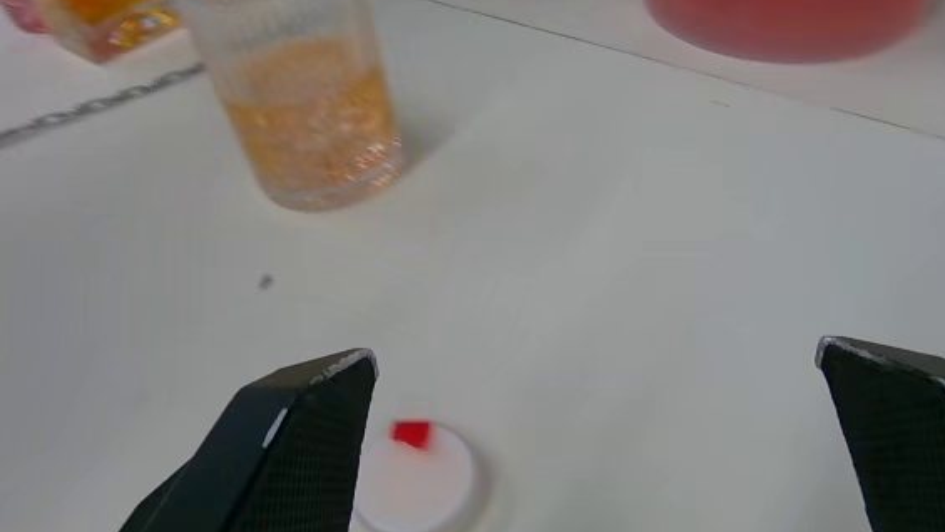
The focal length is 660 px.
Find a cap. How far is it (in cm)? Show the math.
Position in the image: (413, 485)
Edge pixels: (372, 441), (462, 531)
Size in the image = √((462 - 372)² + (531 - 441)²) = 127 px
Physical size ≈ 3.8 cm
Distance = focal length · physical size / size in the image = 660 · 3.8 / 127 = 19.7 cm
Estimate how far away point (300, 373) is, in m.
0.085
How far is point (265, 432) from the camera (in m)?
0.068
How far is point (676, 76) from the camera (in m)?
0.343
